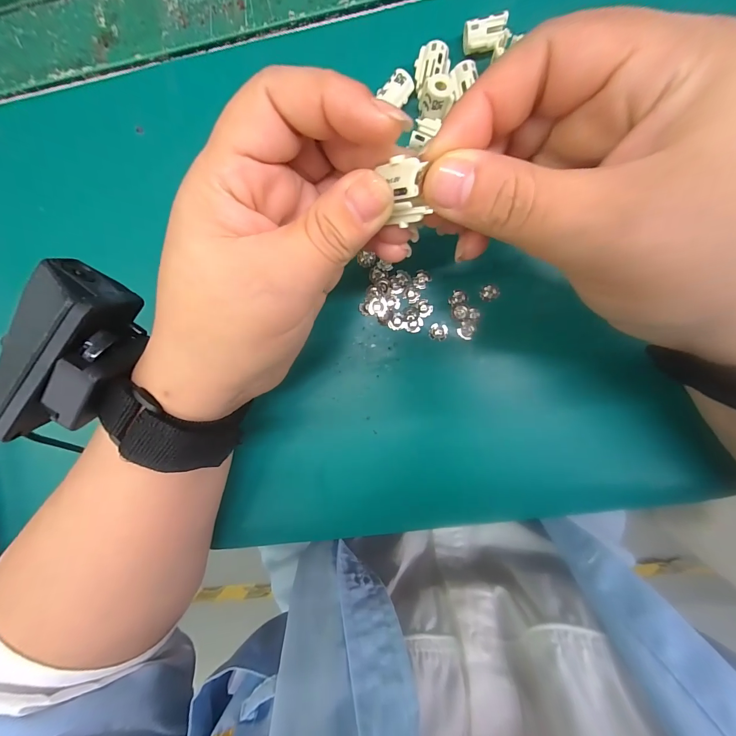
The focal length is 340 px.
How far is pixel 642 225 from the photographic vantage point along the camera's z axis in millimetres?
86

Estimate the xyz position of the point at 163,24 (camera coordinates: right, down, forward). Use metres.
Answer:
(-0.124, -0.208, 0.208)

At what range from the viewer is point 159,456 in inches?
5.29

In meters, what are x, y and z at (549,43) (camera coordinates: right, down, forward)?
(0.047, -0.084, 0.089)

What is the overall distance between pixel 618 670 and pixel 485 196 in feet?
0.686

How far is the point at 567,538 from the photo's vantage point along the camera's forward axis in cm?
22.4

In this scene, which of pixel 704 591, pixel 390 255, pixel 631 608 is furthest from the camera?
pixel 704 591

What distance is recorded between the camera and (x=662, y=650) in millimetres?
153

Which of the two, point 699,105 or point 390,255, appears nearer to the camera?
point 699,105

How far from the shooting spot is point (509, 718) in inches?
6.22

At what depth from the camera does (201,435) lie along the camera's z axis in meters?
0.145

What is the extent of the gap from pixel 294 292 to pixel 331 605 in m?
0.191

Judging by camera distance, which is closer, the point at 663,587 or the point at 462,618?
the point at 462,618

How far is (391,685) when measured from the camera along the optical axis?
0.525 feet

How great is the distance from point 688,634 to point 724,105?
207mm

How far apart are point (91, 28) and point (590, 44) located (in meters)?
0.289

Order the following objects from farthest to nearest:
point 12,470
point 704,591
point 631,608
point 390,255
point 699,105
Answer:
point 704,591
point 12,470
point 631,608
point 390,255
point 699,105

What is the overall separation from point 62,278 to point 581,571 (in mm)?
289

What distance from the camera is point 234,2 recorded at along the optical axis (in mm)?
204

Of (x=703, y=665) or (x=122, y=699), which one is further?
(x=122, y=699)

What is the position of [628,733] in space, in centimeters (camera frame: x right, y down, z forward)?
(10.5, 14.7, 13.8)

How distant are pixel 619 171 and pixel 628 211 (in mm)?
12

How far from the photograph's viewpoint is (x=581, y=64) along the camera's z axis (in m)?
0.087
